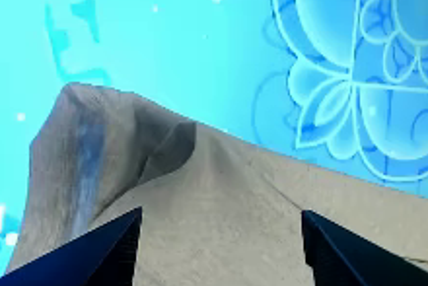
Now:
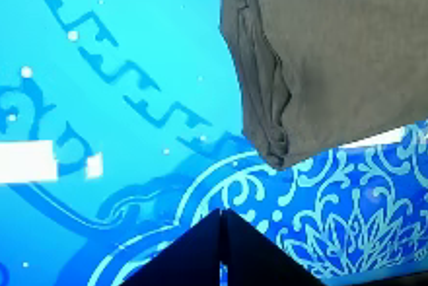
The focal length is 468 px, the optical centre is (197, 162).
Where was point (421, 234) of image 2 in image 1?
out of view
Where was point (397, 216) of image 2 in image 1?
out of view
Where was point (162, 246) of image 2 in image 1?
out of view
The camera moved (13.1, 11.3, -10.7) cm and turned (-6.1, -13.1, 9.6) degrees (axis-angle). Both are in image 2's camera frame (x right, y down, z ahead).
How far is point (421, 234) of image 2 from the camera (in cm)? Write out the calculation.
Match in image 1: out of view, so can't triangulate
Depth by eye ≈ 57.8 cm
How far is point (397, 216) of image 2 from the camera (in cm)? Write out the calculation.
Match in image 1: out of view, so can't triangulate
Depth by eye ≈ 56.4 cm
